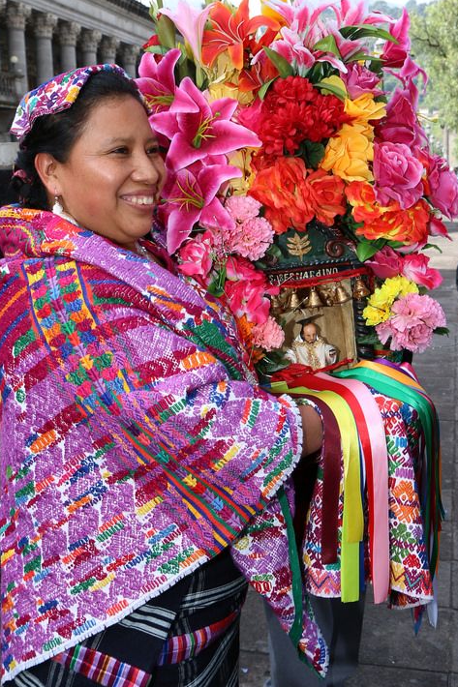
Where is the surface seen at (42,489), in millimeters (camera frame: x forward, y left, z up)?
(1471, 335, -261)

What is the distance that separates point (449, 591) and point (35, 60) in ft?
148

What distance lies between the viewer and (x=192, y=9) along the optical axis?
1.72 meters

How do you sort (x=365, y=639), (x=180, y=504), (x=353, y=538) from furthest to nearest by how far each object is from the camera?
(x=365, y=639)
(x=353, y=538)
(x=180, y=504)

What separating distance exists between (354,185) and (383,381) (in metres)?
0.42

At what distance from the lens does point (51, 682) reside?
1.52 meters

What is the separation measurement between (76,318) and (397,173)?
0.78m

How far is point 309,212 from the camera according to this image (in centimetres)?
172

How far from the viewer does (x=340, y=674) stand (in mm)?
2536

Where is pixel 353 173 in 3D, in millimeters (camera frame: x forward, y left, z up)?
(1722, -257, 350)

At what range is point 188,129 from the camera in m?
1.69

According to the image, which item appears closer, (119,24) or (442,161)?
(442,161)

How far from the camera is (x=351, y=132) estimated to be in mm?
1738

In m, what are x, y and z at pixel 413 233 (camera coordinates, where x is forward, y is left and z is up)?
(1.81, -0.40, 0.24)

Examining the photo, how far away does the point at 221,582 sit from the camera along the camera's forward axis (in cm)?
156

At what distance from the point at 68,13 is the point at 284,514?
159ft

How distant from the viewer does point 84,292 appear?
137 cm

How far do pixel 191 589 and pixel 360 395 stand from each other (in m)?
0.51

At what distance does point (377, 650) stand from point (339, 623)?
3.30ft

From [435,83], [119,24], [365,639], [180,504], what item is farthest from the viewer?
[119,24]

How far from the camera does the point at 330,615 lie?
236 cm

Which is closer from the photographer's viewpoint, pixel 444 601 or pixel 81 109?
pixel 81 109
